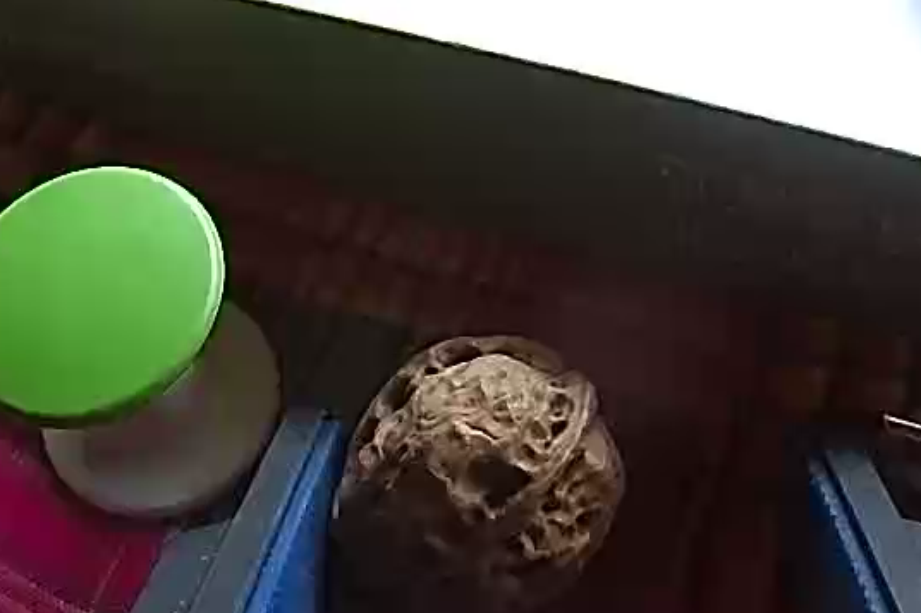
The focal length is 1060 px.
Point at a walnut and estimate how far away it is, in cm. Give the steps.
Location: (481, 478)
Opposite edges: (355, 425), (606, 543)
Size in pixels = √((606 - 355)² + (543 - 425)²) = 277 px
Actual size ≈ 2.9 cm
Distance = focal length × actual size / size in pixels = 1060 × 2.9 / 277 = 11.1 cm
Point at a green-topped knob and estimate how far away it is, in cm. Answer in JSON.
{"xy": [91, 294], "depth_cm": 10.8}
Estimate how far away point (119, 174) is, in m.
0.12
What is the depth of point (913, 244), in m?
0.12
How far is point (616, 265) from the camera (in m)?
0.14
